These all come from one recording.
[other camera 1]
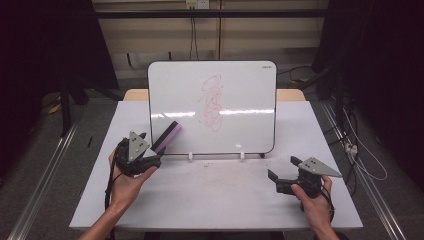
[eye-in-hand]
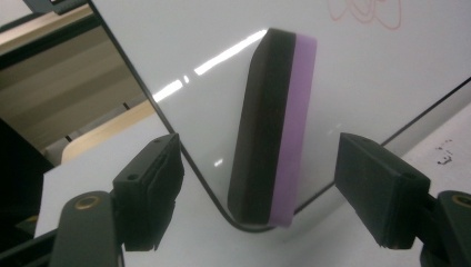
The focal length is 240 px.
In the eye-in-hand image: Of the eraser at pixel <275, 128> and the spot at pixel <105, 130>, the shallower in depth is the eraser at pixel <275, 128>.
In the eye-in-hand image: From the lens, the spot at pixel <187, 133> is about 16.5 centimeters away.
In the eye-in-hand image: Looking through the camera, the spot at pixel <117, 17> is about 16.2 centimeters away.
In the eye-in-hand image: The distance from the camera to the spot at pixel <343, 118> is 18.9 centimeters.
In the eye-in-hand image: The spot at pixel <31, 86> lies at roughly 93.9 centimeters from the camera.
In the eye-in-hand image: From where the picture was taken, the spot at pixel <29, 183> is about 97.6 centimeters away.
